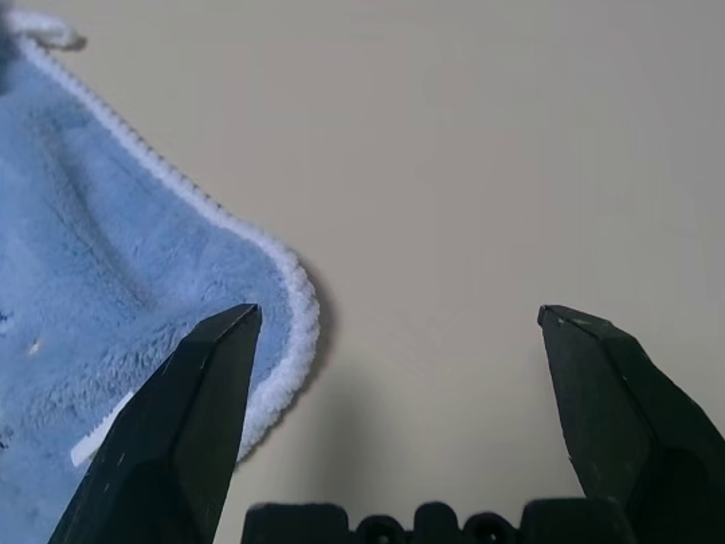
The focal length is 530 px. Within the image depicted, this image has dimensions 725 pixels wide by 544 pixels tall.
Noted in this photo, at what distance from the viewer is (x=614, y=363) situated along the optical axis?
0.090m

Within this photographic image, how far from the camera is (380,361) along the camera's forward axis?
0.162 meters

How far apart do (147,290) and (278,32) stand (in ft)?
0.425

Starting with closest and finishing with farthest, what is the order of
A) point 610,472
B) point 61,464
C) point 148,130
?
point 610,472 < point 61,464 < point 148,130

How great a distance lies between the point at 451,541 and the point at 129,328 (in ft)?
0.426

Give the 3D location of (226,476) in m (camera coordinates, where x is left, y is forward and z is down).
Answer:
(0.026, 0.098, 0.039)

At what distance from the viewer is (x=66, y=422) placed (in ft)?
0.485

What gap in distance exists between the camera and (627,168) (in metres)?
0.194

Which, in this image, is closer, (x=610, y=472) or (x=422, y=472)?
(x=610, y=472)

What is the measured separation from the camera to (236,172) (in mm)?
194

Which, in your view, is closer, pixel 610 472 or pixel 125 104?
pixel 610 472

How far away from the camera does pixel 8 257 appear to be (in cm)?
17.2

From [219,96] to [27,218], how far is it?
8.5 centimetres

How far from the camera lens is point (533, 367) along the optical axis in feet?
0.524

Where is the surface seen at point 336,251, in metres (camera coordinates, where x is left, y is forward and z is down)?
(0.009, 0.179, -0.007)

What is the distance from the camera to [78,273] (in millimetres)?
169

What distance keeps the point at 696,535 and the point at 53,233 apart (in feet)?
0.621

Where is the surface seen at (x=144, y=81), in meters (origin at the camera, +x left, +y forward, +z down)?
(0.090, 0.214, -0.078)

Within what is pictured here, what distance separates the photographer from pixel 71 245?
174 millimetres

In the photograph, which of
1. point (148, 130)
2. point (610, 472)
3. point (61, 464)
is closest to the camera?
point (610, 472)

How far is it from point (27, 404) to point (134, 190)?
80 mm

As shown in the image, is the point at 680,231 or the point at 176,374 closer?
the point at 176,374

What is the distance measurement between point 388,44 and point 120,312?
0.154 meters
